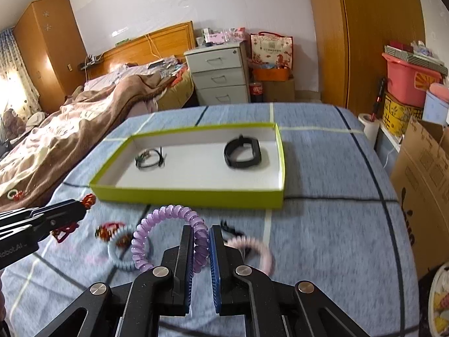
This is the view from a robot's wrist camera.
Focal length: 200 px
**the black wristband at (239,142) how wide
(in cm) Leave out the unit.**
5.4

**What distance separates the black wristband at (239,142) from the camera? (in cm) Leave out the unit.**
30.8

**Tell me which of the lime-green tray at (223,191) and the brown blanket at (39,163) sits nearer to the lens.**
lime-green tray

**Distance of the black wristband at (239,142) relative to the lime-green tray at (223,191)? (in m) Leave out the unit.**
0.126

